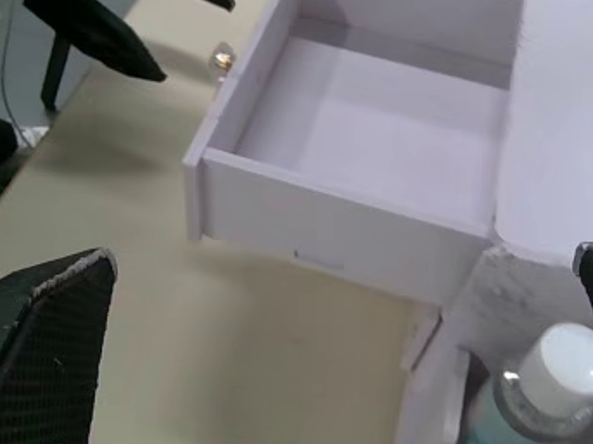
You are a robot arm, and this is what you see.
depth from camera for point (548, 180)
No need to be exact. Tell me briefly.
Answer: It's about 23 cm away.
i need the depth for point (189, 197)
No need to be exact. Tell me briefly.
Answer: The camera is 25 cm from point (189, 197).
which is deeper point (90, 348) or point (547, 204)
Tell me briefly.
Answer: Point (547, 204) is the more distant one.
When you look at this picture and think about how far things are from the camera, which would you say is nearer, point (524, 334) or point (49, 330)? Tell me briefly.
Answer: Point (49, 330) sits closer.
